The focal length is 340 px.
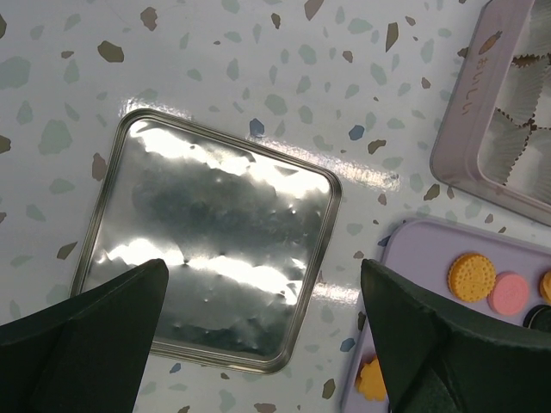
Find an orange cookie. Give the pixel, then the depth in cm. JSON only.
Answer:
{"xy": [471, 276], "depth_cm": 32.0}

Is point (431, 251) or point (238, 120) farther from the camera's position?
point (431, 251)

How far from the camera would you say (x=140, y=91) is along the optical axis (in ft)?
0.841

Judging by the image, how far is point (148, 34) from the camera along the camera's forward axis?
254mm

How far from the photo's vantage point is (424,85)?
1.002ft

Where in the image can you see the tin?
[492,129]

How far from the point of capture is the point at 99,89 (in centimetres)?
25.0

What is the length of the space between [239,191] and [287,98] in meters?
0.088

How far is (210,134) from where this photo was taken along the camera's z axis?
0.269m

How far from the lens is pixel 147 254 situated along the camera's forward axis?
26.8 cm

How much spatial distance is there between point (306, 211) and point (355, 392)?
0.182 meters

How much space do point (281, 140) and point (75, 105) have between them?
160 mm

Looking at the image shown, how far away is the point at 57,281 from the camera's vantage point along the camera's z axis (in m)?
0.257

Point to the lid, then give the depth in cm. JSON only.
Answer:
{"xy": [207, 232], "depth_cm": 27.6}

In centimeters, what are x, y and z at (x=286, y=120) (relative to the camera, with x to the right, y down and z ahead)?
(0.4, -7.4, 28.2)

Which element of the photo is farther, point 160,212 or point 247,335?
point 247,335

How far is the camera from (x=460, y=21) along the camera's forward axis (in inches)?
12.08

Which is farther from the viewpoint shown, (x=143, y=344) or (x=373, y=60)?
(x=373, y=60)

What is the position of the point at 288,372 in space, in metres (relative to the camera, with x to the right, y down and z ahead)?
(0.007, 0.149, 0.305)

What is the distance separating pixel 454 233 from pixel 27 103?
37.6cm
